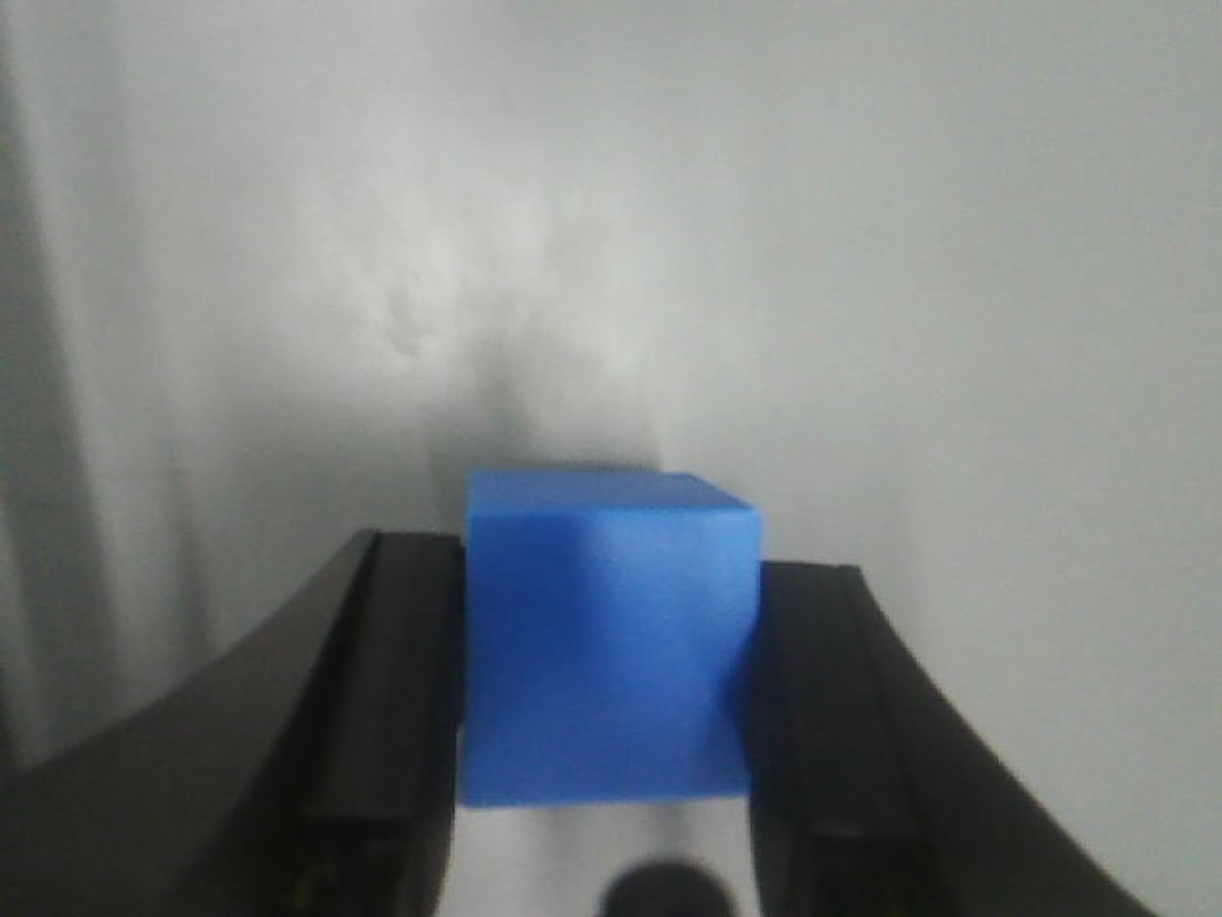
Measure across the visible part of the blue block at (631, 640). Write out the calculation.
Real size ≈ 3.2 cm
Edge pixels: (468, 636), (747, 644)
Size in the image = √((747 − 468)² + (644 − 636)²) = 279 px
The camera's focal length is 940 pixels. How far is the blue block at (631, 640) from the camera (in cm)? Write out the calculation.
Distance from the camera = focal length × real size / size in the image = 940 × 3.2 / 279 = 10.8 cm
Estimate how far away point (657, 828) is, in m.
0.155
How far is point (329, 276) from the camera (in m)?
0.136
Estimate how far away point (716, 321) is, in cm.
15.0
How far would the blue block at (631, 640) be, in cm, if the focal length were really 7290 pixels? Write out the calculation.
Distance from the camera = focal length × real size / size in the image = 7290 × 3.2 / 279 = 83.6 cm
